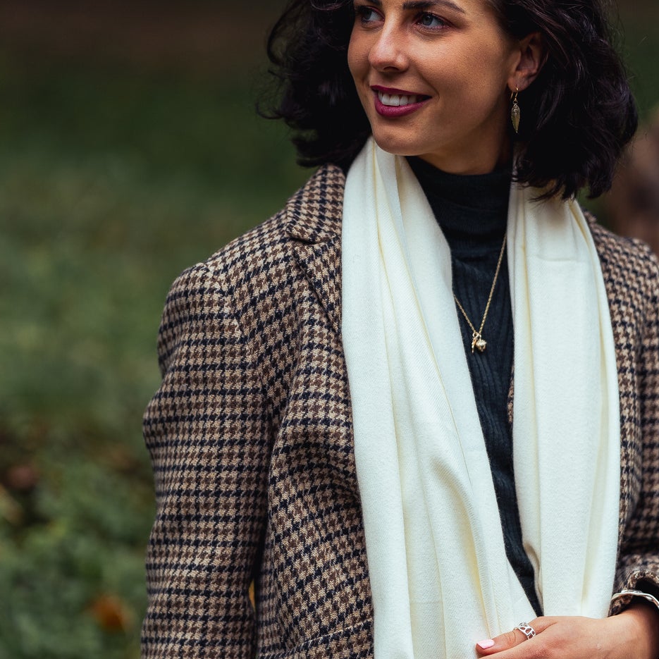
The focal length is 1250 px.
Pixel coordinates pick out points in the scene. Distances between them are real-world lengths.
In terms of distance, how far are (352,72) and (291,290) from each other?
414 millimetres

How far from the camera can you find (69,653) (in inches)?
149

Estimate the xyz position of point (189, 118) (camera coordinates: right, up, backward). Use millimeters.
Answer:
(-1049, 1577, -9410)

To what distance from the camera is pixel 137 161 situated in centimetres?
829

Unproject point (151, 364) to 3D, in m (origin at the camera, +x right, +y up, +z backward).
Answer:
(-0.70, -0.14, -4.94)

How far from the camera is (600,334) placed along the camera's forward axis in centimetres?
232

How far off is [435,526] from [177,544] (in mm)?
460

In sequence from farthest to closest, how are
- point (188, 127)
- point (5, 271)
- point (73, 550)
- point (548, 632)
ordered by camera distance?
point (188, 127)
point (5, 271)
point (73, 550)
point (548, 632)

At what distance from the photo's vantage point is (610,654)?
2102 mm

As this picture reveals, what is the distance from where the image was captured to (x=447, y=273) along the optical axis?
7.53ft

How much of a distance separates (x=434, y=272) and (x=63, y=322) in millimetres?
3236

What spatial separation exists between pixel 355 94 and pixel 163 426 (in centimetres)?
74

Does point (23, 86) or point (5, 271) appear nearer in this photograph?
point (5, 271)

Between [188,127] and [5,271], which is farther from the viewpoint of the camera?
[188,127]

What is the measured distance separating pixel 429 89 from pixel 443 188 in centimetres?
25

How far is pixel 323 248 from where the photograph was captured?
222 centimetres

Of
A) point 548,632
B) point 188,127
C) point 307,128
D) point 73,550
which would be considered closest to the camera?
point 548,632

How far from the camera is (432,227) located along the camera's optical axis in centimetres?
229

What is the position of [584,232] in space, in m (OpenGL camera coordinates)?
(0.49, 0.19, -2.40)

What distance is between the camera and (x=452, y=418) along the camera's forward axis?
83.5 inches

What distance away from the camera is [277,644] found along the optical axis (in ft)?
7.20

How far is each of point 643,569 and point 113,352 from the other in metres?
3.09
